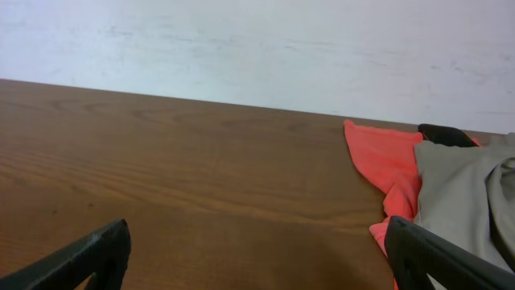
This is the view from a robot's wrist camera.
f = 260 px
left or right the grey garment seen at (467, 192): Right.
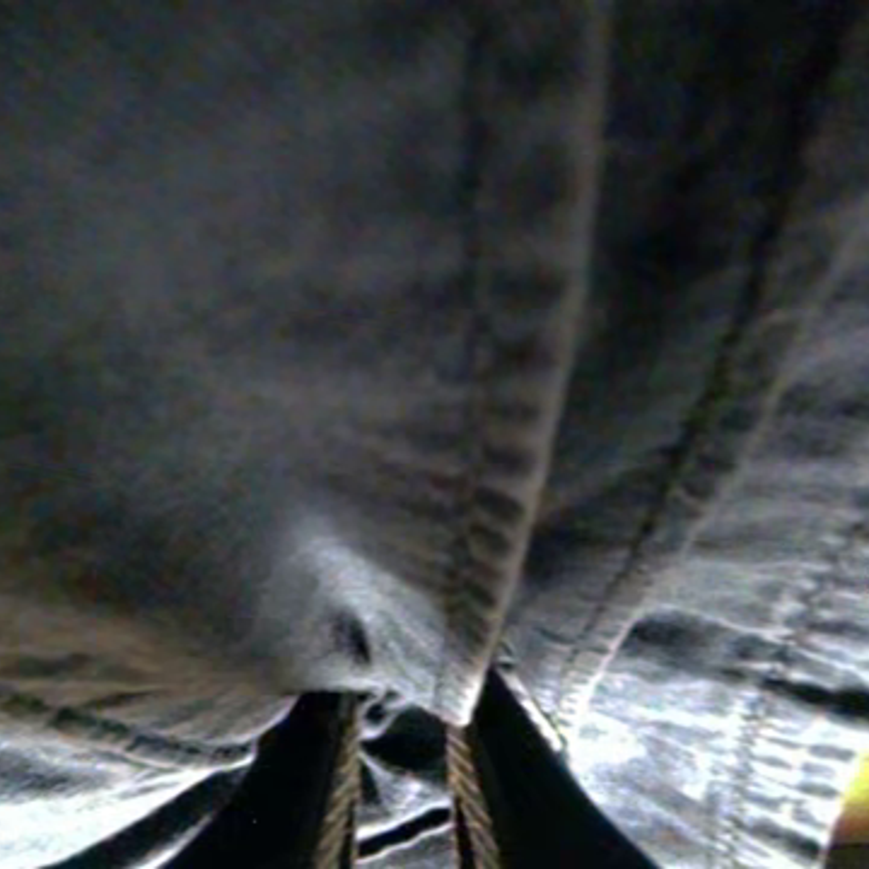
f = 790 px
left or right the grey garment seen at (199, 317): Left.
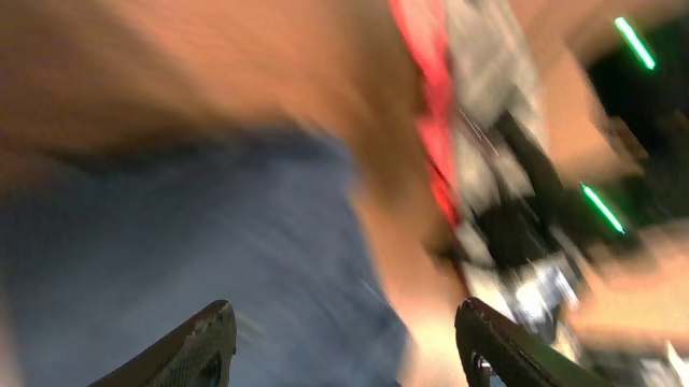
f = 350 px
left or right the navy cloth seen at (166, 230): Left.
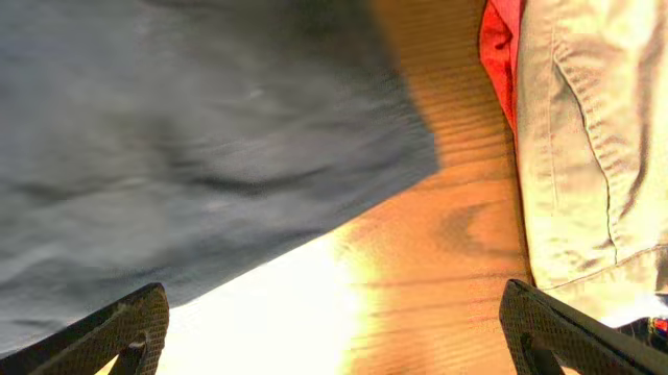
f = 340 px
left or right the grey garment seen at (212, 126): Left.
